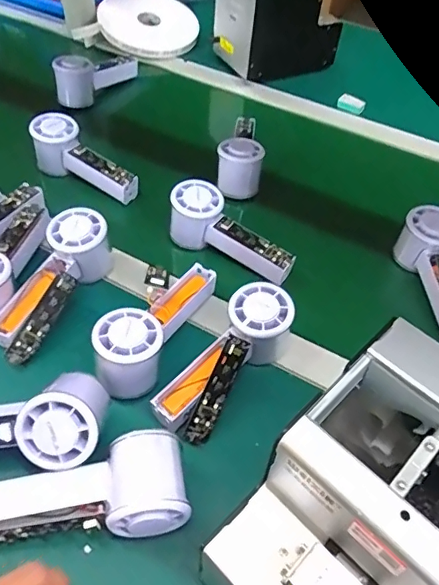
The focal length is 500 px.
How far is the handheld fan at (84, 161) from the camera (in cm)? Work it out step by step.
Opposite edges: (31, 120), (126, 205)
Actual span ≈ 15.9 cm
Span in pixels = √((126 − 31)² + (205 − 120)²) = 127 px
Depth = focal length × actual span ÷ span in pixels = 500 × 15.9 ÷ 127 = 62.6 cm
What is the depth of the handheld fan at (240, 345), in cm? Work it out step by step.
Opposite edges: (281, 288), (171, 431)
Actual span ≈ 15.6 cm
Span in pixels = √((281 − 171)² + (431 − 288)²) = 180 px
Depth = focal length × actual span ÷ span in pixels = 500 × 15.6 ÷ 180 = 43.3 cm
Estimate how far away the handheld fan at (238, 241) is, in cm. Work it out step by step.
Opposite edges: (170, 208), (295, 256)
Actual span ≈ 14.5 cm
Span in pixels = √((295 − 170)² + (256 − 208)²) = 134 px
Depth = focal length × actual span ÷ span in pixels = 500 × 14.5 ÷ 134 = 54.1 cm
